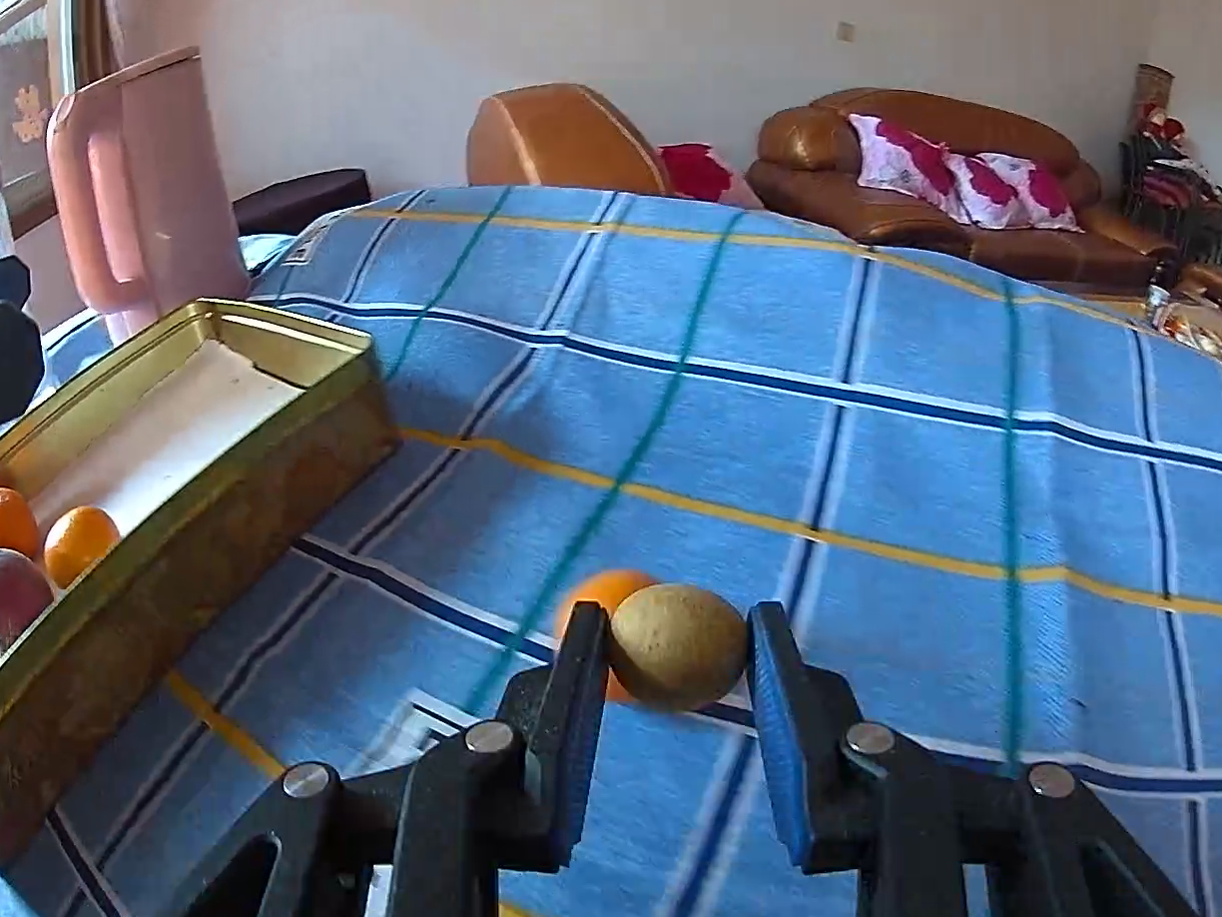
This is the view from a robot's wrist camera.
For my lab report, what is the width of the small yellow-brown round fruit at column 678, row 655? 24 millimetres
